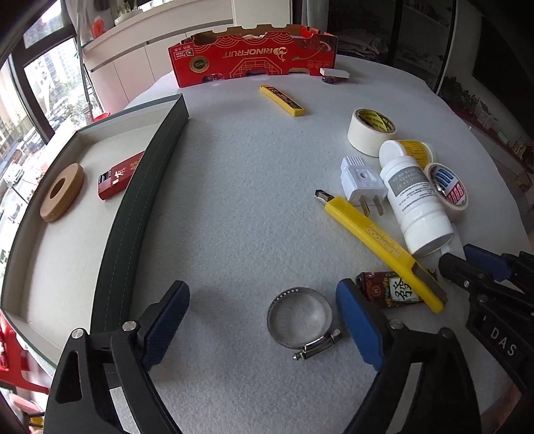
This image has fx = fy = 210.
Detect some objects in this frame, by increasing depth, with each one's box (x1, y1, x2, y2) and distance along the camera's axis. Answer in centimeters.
- white plastic bottle: [380, 155, 454, 256], 9.8 cm
- brown candy wrapper: [356, 268, 437, 308], 10.4 cm
- yellow utility knife: [315, 190, 447, 313], 10.4 cm
- metal hose clamp: [267, 287, 342, 360], 10.9 cm
- white power plug: [340, 156, 388, 216], 13.5 cm
- red small box: [98, 151, 144, 200], 15.2 cm
- white tape roll: [347, 108, 396, 157], 15.2 cm

